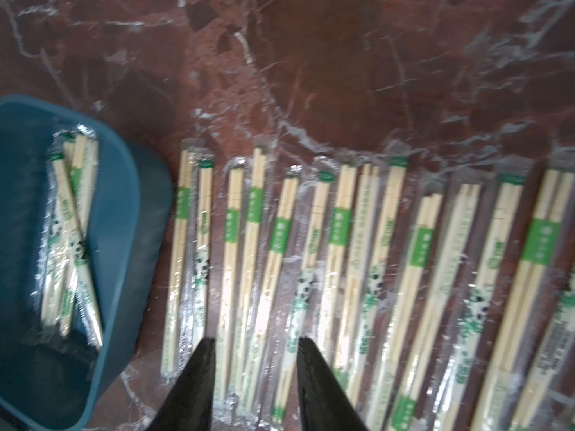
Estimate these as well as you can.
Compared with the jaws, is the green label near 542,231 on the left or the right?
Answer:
right
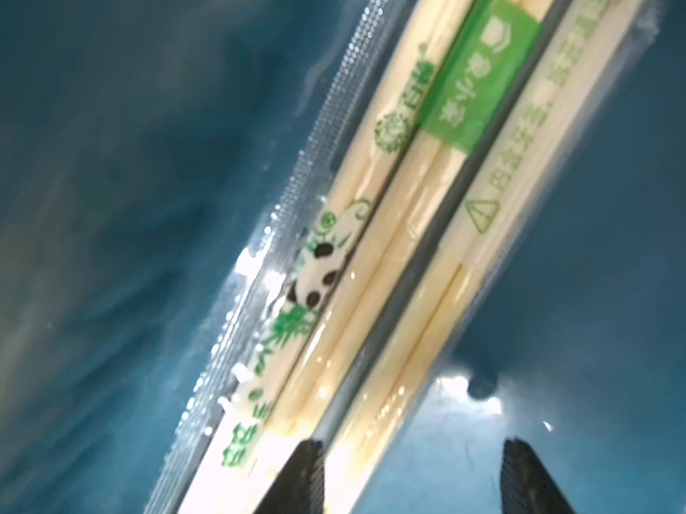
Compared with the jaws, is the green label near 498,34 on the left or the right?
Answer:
right
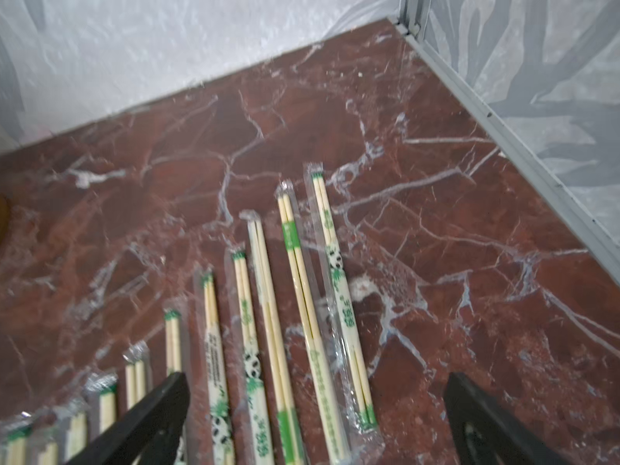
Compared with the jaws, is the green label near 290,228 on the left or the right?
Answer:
left
